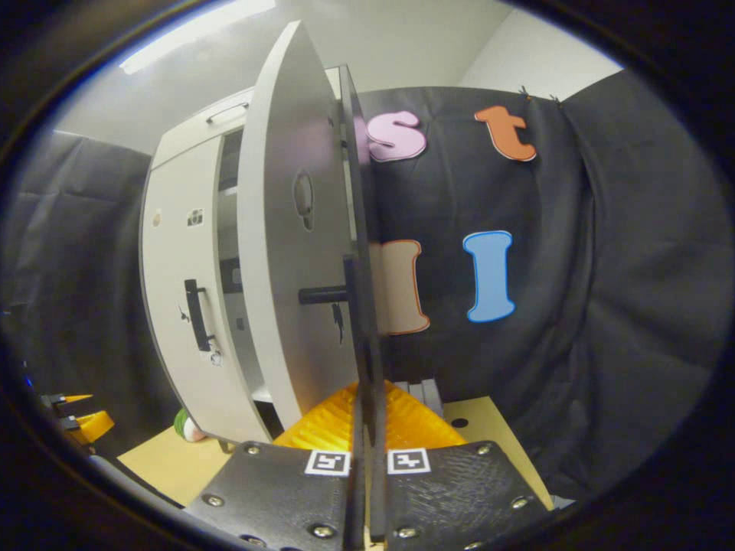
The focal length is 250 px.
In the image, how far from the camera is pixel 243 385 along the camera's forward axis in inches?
15.11

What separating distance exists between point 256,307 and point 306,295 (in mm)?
36

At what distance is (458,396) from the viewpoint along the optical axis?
0.759m

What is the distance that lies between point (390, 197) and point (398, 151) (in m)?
0.179

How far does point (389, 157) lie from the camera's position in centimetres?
69.1

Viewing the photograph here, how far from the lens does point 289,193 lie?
5.09 inches

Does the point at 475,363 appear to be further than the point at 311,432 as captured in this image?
Yes

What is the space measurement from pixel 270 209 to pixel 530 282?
0.772 metres

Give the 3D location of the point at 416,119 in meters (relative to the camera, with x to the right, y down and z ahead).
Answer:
(0.164, -0.602, 0.665)

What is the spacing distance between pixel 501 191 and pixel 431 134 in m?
0.307

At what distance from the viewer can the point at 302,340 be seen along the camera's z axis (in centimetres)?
12.8

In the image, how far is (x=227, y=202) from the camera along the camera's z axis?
407mm

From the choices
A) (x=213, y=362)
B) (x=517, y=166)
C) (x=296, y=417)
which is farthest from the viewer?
(x=517, y=166)

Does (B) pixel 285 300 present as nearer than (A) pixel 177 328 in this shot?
Yes

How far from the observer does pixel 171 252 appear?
378 millimetres

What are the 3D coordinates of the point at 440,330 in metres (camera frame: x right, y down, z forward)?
(0.230, 0.198, 0.732)

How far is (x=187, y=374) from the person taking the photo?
39.6 centimetres

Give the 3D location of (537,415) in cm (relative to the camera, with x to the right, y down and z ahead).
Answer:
(73.0, 68.2, 69.8)

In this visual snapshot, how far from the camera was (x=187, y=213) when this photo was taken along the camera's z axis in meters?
0.371

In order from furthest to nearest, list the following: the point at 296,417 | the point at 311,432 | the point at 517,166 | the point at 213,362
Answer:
the point at 517,166 → the point at 213,362 → the point at 296,417 → the point at 311,432

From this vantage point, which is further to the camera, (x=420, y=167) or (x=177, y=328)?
(x=420, y=167)

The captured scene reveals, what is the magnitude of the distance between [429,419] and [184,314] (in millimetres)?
486

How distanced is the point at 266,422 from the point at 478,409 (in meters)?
0.693
